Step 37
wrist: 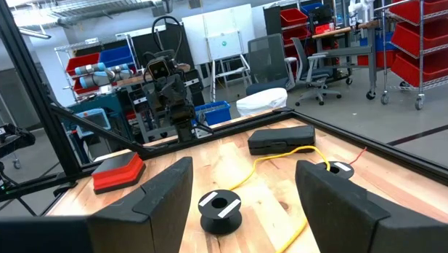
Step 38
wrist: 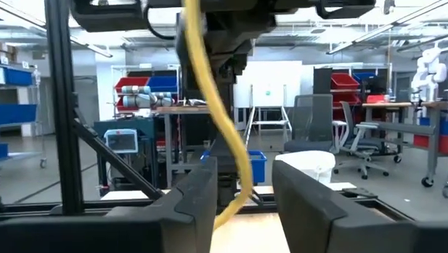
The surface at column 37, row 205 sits 1.9 feet from the camera.
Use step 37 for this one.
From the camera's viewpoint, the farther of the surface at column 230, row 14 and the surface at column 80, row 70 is the surface at column 230, row 14.
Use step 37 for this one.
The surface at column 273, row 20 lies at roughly 14.3 feet from the camera.
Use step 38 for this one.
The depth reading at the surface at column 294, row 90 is 15.6 feet.
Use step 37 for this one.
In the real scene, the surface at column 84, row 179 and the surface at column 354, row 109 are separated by 10.0 feet, point to point.
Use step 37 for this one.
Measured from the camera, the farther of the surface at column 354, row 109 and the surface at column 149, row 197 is the surface at column 354, row 109.
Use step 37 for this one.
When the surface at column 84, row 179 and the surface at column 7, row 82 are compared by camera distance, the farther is the surface at column 7, row 82.
